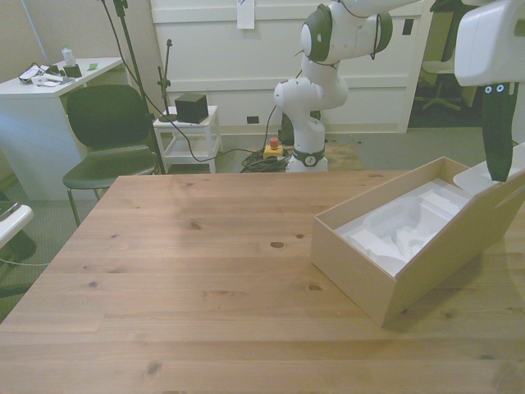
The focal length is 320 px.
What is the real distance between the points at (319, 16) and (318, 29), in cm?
2.6
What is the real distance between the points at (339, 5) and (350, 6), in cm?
4.5
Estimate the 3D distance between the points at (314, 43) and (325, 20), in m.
0.051
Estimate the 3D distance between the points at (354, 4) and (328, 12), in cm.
7.4
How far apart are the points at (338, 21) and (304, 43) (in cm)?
8.7
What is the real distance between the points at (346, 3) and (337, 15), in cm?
4.2
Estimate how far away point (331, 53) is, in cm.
74.7
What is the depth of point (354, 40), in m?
0.728
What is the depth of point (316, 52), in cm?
74.1
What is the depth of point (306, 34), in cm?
73.5
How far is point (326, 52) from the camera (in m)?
0.741
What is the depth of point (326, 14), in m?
0.696
